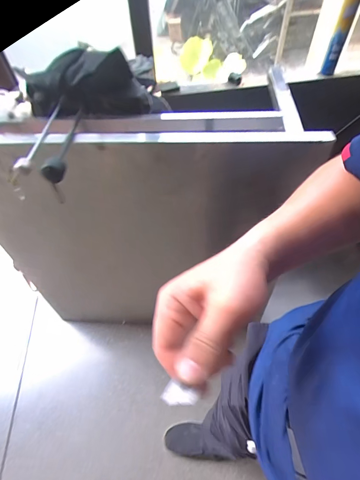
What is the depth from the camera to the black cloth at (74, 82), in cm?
79.3
